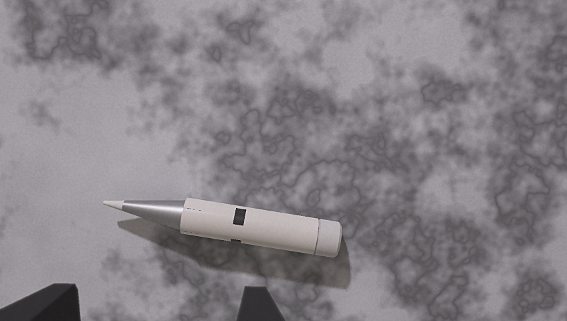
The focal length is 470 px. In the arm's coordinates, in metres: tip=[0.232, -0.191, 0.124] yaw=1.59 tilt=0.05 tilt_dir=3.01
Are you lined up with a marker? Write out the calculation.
Marker: pixel (240, 224)
Spot straight below the gripper: (218, 212)
Offset right in the picture ≈ 0.009 m
Offset up in the picture ≈ -0.004 m
Picture right, in the arm's axes = (cos(yaw), sin(yaw)) = (cos(1.59), sin(1.59)) = (-0.019, 1.000)
Picture up, in the arm's axes = (-sin(yaw), cos(yaw)) = (-1.000, -0.019)
Move = offset right × picture right + offset up × picture up = 0.009 × (-0.019, 1.000) + (-0.004) × (-1.000, -0.019) = (0.004, 0.009) m
Target = tip + move = (0.232, -0.191) + (0.004, 0.009) = (0.236, -0.182) m
Length of the move = √(0.004² + 0.009²) = 0.010 m
Lined up (within 0.02 m)? 0.010 < 0.02, so yes
